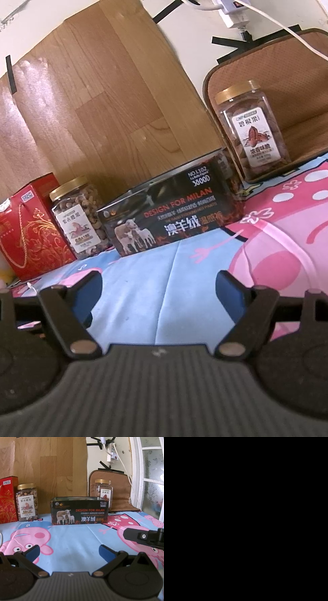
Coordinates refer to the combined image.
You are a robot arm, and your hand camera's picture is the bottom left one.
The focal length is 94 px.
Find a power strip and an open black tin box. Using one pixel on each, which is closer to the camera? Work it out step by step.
Power strip: at (112, 456), depth ≈ 40.1 cm
Open black tin box: at (79, 511), depth ≈ 30.3 cm
Comparison: 30.3 < 40.1
Closer: open black tin box
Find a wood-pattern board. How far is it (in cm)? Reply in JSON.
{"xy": [28, 464], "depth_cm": 38.1}
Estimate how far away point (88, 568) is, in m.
0.152
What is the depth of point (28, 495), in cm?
32.7
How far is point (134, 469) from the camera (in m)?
0.516
